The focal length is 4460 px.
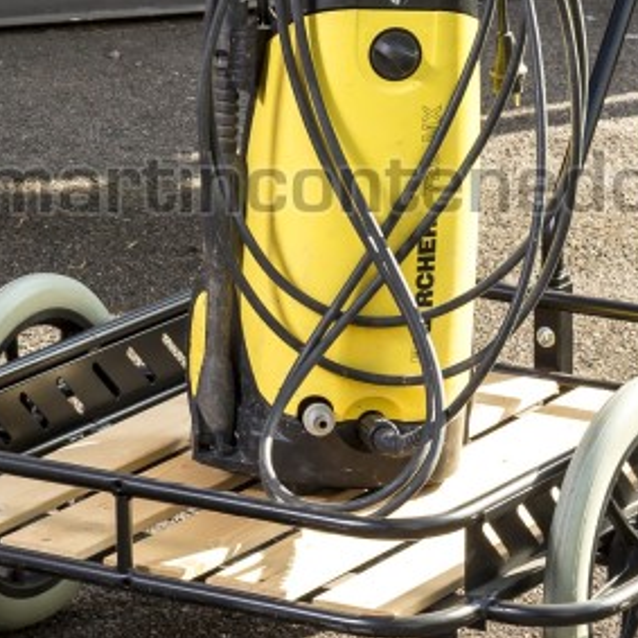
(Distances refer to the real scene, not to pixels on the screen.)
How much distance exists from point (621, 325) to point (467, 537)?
143 inches

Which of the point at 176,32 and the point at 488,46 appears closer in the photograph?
the point at 488,46

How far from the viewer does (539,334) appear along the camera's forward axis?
7359 mm

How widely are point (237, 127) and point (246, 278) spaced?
0.26m

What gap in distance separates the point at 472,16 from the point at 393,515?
704mm

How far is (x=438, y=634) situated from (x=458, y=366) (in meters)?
0.76

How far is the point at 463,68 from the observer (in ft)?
19.9

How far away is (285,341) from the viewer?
6.18 metres

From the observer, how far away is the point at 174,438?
6681mm

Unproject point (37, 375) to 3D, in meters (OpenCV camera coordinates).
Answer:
(-0.42, 0.08, 6.64)

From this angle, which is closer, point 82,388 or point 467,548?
point 467,548

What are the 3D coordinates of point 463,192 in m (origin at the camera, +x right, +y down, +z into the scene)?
(0.20, -0.18, 6.26)

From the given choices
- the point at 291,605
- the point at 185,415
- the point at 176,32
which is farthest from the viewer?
the point at 176,32

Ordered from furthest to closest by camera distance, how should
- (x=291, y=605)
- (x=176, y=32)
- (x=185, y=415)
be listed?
(x=176, y=32), (x=185, y=415), (x=291, y=605)

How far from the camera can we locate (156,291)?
9436mm

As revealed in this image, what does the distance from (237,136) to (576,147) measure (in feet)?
1.53

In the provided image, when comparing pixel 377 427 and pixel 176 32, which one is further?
pixel 176 32

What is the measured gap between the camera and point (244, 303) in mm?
6289

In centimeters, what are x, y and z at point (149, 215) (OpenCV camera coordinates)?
(-39, -24, 1032)

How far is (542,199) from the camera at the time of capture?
603 cm

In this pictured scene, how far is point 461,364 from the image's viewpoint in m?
6.29

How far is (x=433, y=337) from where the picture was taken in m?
6.30

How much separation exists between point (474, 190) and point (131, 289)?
311 centimetres
